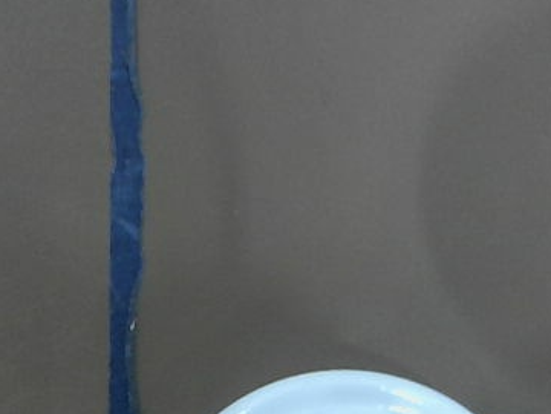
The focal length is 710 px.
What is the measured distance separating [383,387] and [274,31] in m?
0.104

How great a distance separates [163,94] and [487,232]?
10.2 centimetres

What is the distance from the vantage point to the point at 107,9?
206 millimetres

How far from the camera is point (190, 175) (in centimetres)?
20.5

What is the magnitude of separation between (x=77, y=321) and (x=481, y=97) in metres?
0.133

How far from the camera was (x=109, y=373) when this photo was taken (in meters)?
0.204

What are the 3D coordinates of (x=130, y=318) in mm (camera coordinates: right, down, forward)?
(-41, 32, 204)

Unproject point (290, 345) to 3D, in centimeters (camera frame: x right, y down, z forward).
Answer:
(0.4, 4.0, 20.4)

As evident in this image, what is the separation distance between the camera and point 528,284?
0.673 feet

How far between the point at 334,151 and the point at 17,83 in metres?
0.094

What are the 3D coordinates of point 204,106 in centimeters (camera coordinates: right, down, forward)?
(-2.1, -2.9, 20.5)

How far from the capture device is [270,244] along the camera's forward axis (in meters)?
0.205

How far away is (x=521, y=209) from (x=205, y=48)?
4.03 inches

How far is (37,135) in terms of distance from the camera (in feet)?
0.673

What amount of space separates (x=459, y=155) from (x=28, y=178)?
0.410ft

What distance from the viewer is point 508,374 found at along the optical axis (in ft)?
0.672

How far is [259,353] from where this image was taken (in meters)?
0.204

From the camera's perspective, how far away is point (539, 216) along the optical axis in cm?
20.6
